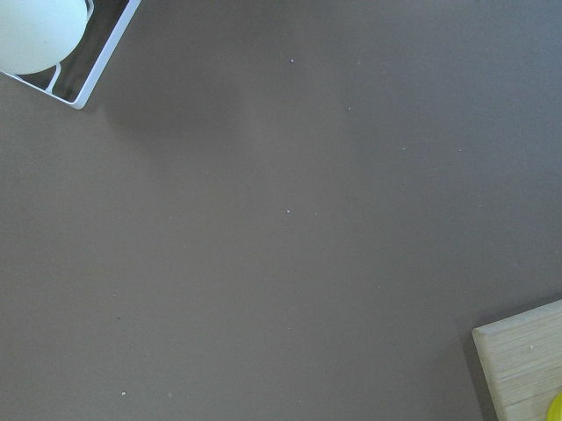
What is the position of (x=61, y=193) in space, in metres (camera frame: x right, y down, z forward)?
(-0.186, -0.017, 0.346)

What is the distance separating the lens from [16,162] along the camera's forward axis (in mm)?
346

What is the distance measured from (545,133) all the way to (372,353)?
10.02 inches

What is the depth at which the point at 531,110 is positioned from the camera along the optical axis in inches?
14.68

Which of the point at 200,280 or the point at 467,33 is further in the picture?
the point at 467,33

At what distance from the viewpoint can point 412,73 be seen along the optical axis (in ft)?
1.210

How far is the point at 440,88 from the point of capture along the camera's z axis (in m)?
0.369

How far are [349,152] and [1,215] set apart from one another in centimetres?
30.1

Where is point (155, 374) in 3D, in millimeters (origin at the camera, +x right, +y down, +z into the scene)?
(-105, 136, 341)

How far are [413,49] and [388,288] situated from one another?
0.217 m

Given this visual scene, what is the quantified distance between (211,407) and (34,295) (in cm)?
17.5

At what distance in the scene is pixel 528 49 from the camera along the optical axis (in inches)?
14.81

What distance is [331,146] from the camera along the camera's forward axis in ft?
1.184

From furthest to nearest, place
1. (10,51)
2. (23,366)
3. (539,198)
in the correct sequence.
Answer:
(539,198) → (23,366) → (10,51)

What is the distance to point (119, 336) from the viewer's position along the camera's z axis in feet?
1.121

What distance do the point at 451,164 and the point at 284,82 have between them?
0.166 m

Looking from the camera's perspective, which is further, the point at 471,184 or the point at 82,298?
the point at 471,184

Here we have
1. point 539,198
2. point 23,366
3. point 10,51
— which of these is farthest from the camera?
point 539,198

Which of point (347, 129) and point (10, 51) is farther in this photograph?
point (347, 129)

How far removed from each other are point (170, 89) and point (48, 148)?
11.5 cm

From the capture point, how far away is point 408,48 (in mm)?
370

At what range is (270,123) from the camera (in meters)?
0.359

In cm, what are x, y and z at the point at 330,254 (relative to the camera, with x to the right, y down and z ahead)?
(4.3, 3.6, 35.5)
